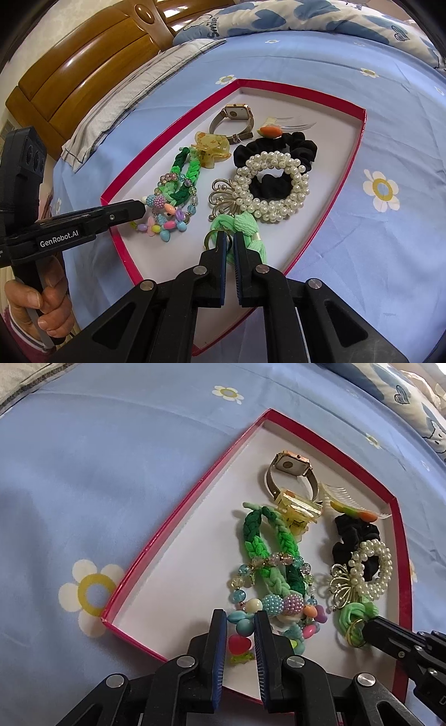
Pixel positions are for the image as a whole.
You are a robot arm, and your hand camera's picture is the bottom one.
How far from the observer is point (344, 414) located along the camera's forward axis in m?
0.394

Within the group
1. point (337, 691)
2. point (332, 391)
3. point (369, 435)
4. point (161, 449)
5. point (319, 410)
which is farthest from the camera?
point (332, 391)

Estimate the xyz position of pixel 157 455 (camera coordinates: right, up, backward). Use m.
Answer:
(-0.058, 0.079, -0.189)

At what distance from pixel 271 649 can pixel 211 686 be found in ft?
0.095

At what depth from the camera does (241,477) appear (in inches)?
8.02

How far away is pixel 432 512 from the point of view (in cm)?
35.0

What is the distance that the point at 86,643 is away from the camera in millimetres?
102

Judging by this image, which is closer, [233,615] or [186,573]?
[233,615]

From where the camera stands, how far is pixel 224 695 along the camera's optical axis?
11.0 cm

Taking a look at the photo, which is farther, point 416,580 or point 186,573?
point 416,580

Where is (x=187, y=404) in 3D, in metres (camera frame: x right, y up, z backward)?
(-0.045, 0.168, -0.243)

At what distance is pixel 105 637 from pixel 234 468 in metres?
0.171

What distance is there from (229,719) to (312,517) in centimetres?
15.7

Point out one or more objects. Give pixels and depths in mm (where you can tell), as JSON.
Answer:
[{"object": "light green knotted keyring", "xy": [354, 618]}, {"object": "colourful bead bracelet", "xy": [276, 608]}, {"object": "green braided band", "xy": [269, 543]}, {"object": "red-rimmed white tray", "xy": [189, 506], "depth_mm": 149}]

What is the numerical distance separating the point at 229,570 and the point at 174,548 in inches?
1.56

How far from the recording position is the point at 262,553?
6.08 inches

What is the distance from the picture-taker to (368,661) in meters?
0.149

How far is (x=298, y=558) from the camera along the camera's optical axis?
0.156 metres
